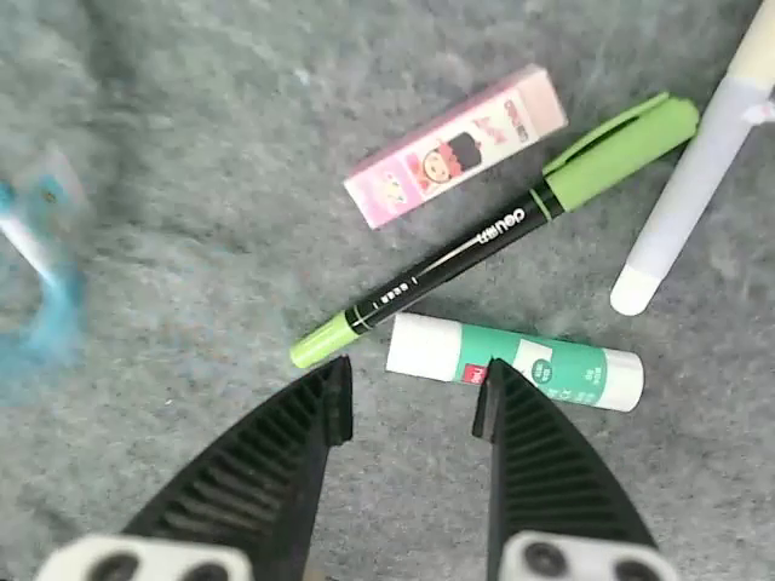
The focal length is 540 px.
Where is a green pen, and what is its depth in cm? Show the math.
Pixel: (486, 230)
Edges: (305, 335), (693, 106)
Apparent span = √((693 - 305)² + (335 - 106)²) = 451 px
Real span ≈ 13.5 cm
Distance from the camera = focal length × real span / apparent span = 540 × 13.5 / 451 = 16.2 cm
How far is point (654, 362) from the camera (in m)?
0.190
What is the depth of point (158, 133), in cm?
15.9
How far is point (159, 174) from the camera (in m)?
0.165
